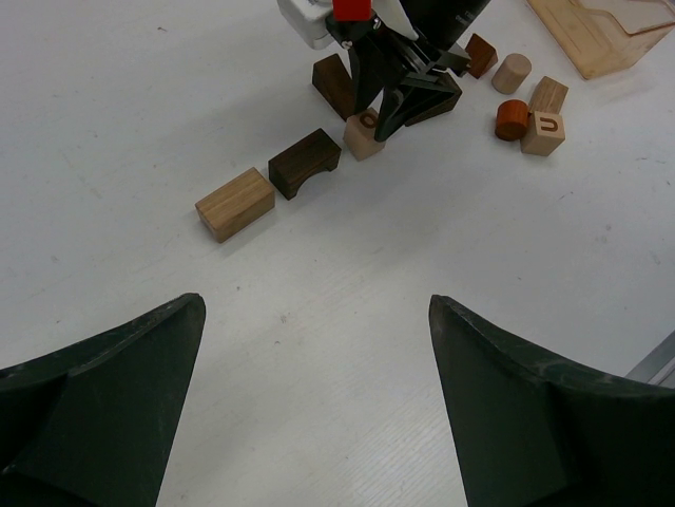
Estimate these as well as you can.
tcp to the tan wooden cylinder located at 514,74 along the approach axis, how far 34 centimeters
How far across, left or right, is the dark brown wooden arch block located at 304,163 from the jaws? left by 2 centimeters
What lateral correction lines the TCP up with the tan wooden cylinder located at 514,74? right by 20 centimeters
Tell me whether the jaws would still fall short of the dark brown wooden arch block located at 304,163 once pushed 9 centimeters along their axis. yes
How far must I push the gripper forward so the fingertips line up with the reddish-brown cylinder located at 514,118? 28 centimeters
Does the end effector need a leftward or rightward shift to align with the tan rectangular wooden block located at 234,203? left
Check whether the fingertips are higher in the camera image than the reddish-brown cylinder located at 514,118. no
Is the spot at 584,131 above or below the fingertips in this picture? above
